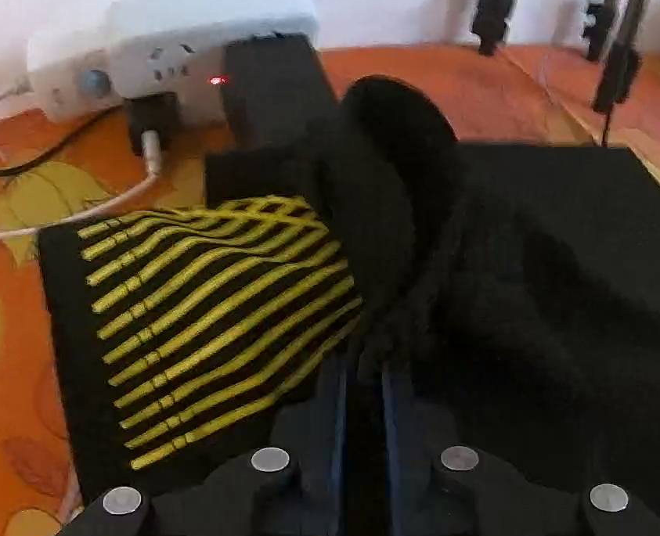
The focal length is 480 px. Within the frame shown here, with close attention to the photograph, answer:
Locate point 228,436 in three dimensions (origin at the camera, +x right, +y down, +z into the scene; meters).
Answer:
(-0.027, 0.044, 0.117)

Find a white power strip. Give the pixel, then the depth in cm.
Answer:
(185, 51), 17.8 cm

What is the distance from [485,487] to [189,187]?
6.94 inches

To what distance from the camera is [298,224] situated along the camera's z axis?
0.141m

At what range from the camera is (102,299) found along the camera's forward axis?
126 millimetres

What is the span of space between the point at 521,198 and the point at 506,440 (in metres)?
0.099

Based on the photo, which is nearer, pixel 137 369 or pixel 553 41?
pixel 137 369

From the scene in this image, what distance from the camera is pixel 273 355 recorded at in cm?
12.6

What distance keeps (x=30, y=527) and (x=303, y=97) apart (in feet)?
0.619

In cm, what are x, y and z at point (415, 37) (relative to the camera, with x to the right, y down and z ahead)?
(5.6, -15.5, 29.3)

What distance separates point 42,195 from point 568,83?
1.083 feet

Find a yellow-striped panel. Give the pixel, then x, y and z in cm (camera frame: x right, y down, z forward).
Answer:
(209, 317), at (-3.2, 1.3, 12.6)

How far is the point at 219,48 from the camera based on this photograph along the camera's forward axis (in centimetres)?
18.3

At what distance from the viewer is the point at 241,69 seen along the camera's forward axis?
178 mm

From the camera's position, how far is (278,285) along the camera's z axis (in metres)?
0.131

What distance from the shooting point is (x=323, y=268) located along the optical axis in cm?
13.5

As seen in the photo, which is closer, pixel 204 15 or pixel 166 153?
pixel 204 15

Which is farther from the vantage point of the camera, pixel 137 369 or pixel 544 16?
pixel 544 16

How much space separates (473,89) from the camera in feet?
0.875
